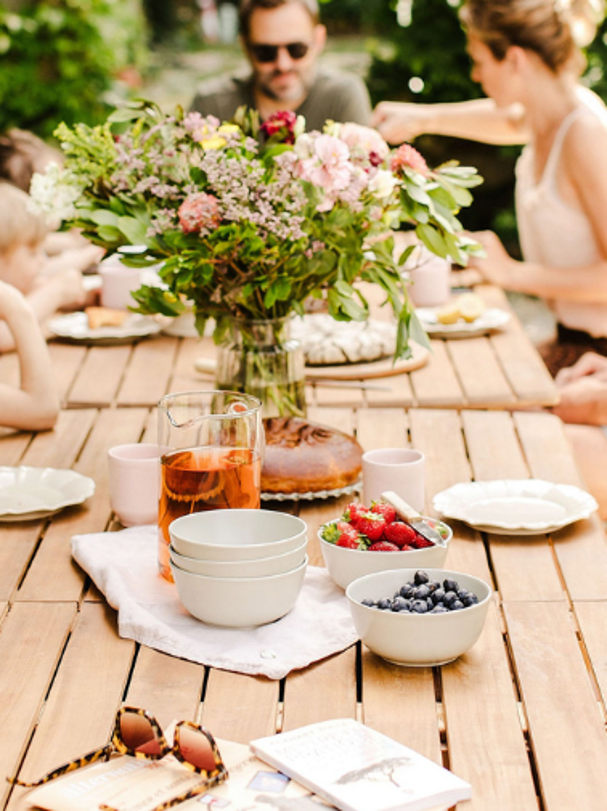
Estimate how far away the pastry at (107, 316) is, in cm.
252.7
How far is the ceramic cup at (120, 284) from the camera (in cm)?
263.9
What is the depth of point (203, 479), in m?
1.301
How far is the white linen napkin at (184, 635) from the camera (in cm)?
122.4
